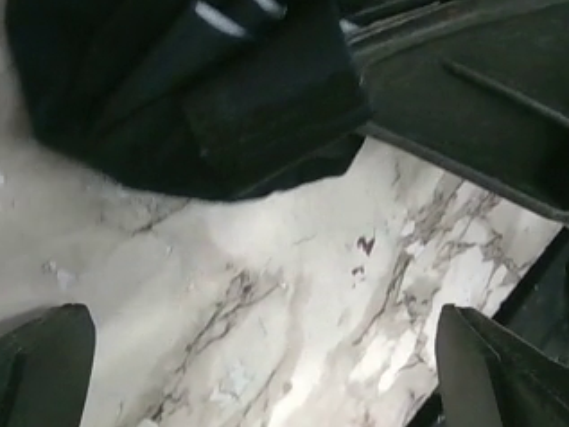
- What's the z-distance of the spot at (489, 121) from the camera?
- 17.7 cm
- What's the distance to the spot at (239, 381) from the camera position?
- 20.0 cm
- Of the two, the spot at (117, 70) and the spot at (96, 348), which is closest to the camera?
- the spot at (117, 70)
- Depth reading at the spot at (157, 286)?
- 17.0 cm
